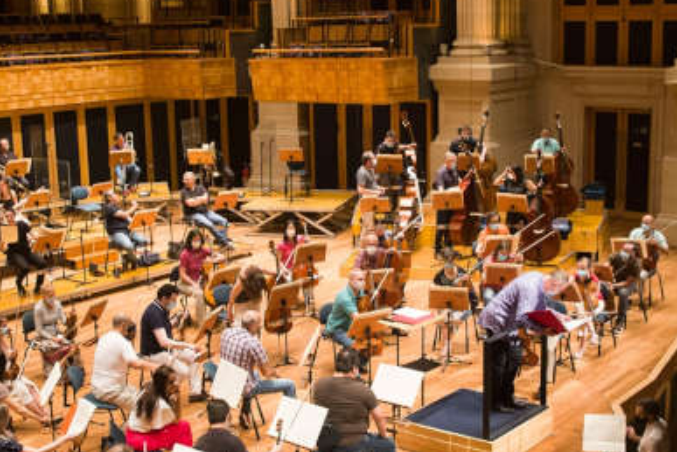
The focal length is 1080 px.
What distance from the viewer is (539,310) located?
9.43 metres

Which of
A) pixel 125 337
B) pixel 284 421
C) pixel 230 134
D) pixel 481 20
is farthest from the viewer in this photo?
pixel 230 134

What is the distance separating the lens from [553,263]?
15.0 m

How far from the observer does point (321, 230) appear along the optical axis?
18.7 meters

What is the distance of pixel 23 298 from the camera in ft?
46.1

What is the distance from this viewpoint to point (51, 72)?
20329 mm

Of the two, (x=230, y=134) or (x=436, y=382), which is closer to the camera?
(x=436, y=382)

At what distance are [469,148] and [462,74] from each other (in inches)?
105

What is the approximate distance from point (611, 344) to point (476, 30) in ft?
28.0

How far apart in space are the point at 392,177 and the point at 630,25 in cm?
499

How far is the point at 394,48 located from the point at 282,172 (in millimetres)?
4065

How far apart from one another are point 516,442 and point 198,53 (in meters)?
14.4

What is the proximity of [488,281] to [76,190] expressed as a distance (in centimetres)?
863

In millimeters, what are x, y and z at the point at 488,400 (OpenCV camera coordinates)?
(1265, 1464, 9023)

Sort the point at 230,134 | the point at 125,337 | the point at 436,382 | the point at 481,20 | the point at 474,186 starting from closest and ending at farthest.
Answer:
the point at 125,337 → the point at 436,382 → the point at 474,186 → the point at 481,20 → the point at 230,134

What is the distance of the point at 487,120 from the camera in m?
18.7

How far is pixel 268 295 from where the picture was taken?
405 inches

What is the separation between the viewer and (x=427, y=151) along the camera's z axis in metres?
20.7

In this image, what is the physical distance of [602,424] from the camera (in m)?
8.05

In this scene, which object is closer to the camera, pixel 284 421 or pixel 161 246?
pixel 284 421

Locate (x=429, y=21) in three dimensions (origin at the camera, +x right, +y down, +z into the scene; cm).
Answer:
(173, -388, 2058)

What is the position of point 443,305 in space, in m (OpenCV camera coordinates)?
(1.01, 0.76, 10.31)

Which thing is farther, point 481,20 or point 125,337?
point 481,20
